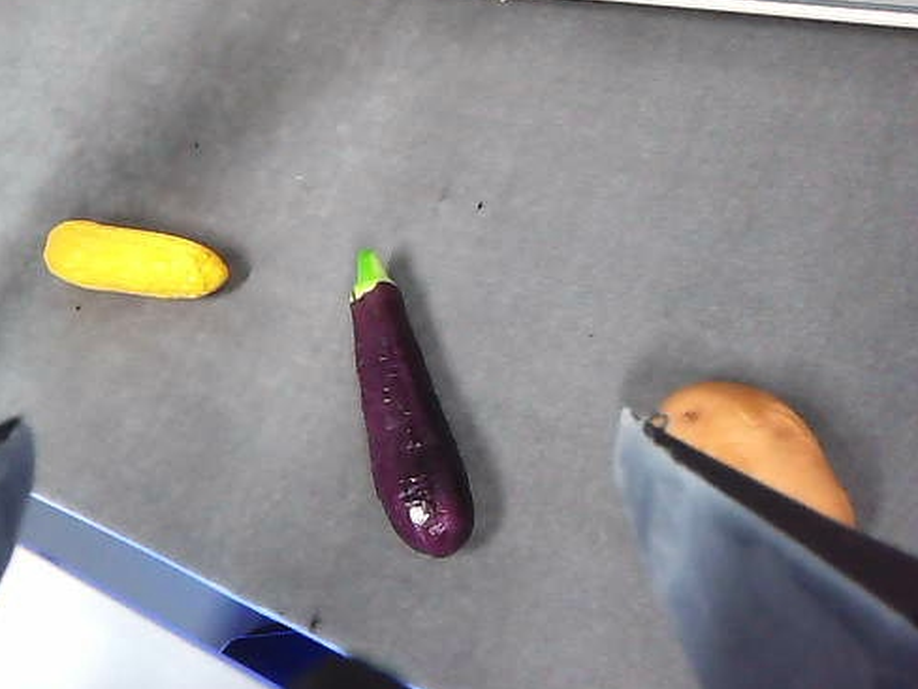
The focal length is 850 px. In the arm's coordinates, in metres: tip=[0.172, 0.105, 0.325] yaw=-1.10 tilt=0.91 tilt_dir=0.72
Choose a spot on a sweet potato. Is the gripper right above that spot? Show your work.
Sweet potato: at (755, 443)
Going straight down, the gripper lands at: (534, 643)
Offset right in the image ≈ 0.102 m
Offset up in the image ≈ 0.067 m
Image right, in the arm's axes = (cos(yaw), sin(yaw)) = (cos(-1.10), sin(-1.10)) = (0.454, -0.891)
Image up, in the arm's axes = (-sin(yaw), cos(yaw)) = (0.891, 0.454)
Move = offset right × image right + offset up × image up = 0.102 × (0.454, -0.891) + 0.067 × (0.891, 0.454) = (0.106, -0.060) m
New position = tip + move = (0.172, 0.105) + (0.106, -0.060) = (0.278, 0.045) m
Length of the move = √(0.106² + (-0.060)²) = 0.122 m
Lined up (within 0.02 m)? 0.122 ≥ 0.02, so no
